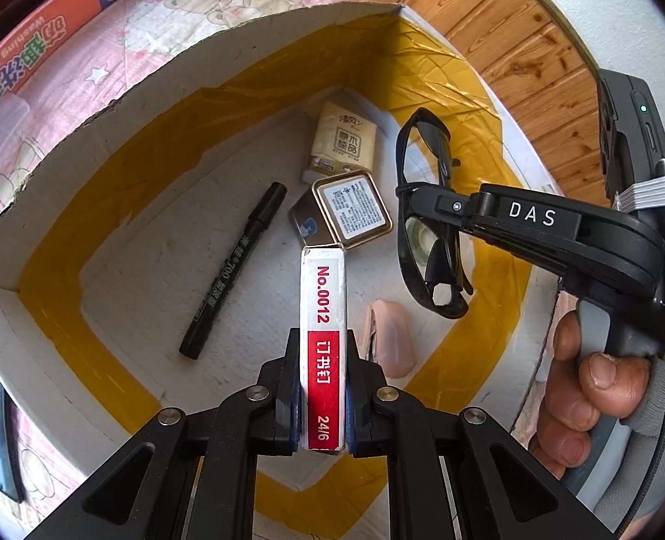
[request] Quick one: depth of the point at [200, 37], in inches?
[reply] 7.7in
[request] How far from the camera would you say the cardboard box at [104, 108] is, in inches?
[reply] 2.4in
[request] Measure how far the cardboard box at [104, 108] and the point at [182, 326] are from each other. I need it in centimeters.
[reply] 14.1cm
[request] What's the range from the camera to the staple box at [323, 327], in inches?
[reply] 3.4in
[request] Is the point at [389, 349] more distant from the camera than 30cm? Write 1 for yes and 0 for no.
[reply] 0
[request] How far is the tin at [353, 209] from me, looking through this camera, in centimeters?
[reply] 17.6cm
